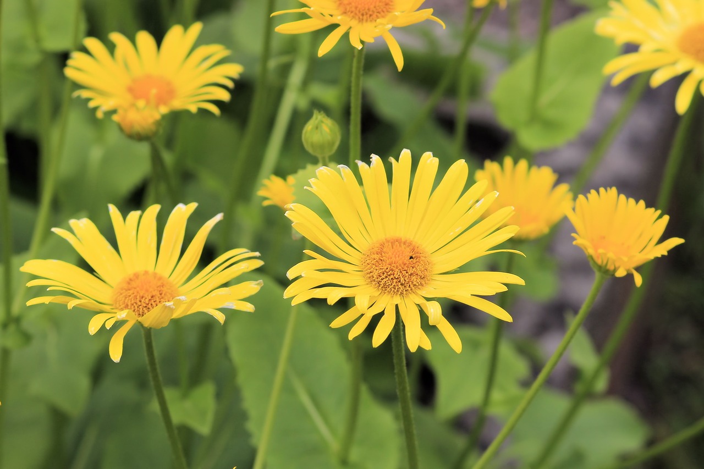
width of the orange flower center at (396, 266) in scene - 0.017 m
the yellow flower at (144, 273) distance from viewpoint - 0.270 m
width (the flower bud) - 0.010 m
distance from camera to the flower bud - 0.274 m
